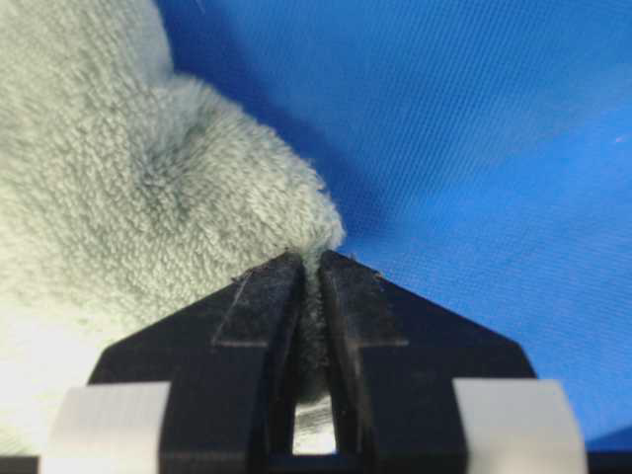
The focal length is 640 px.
Prompt: depth of pixel (417, 255)
(in millimetres) Digits only.
Response: 156

Prompt: Depth check: is pixel (565, 312) in front of pixel (627, 31) from the camera's point of view? (yes/no)
Response: no

Prompt: Report the point-to-point distance between pixel (565, 312) and pixel (64, 113). (in millimetres) Digits only.
Response: 127

Prompt: How far is pixel (411, 116) away from pixel (627, 31), in millimetres? Digits only.
Response: 45

